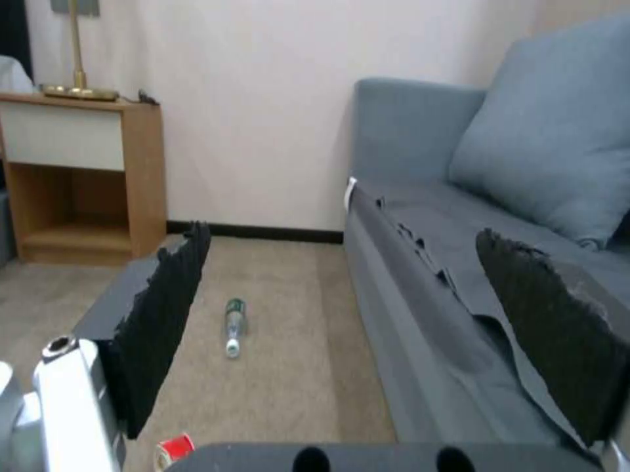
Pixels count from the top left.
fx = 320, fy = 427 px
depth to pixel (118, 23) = 130 cm
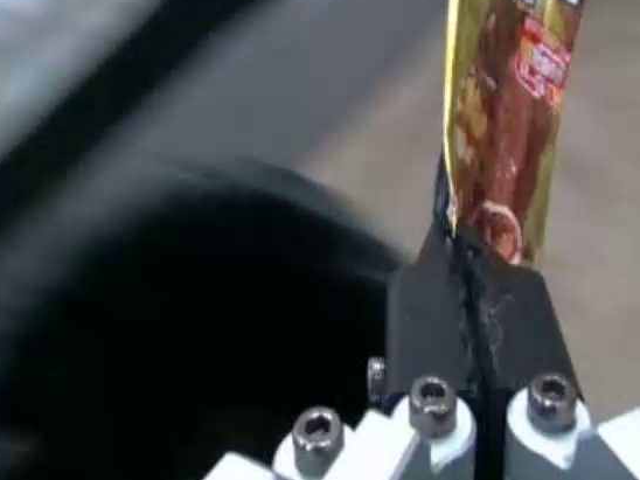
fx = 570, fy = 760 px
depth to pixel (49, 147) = 68 cm
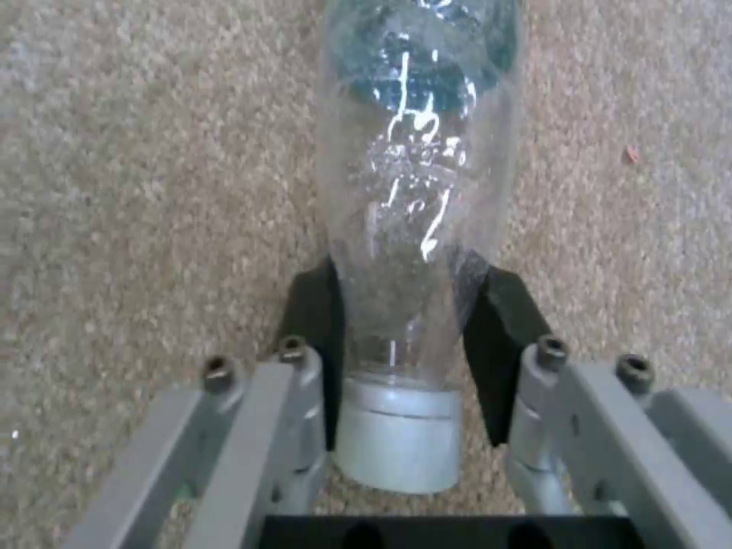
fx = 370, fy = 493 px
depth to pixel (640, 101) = 19 cm
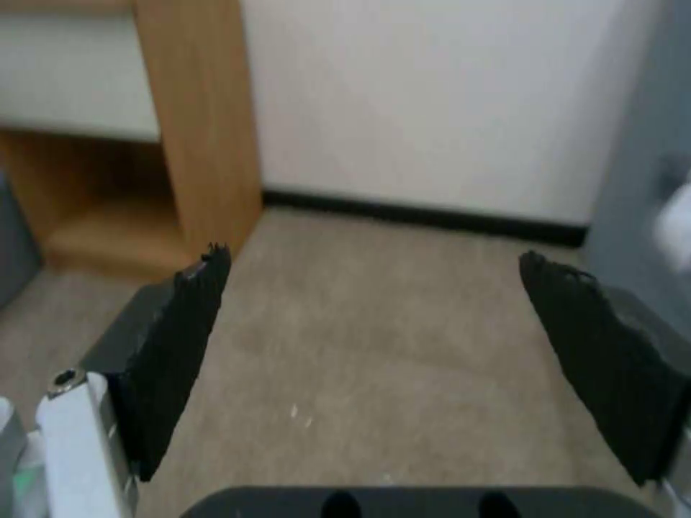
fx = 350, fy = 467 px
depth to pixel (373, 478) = 51 cm
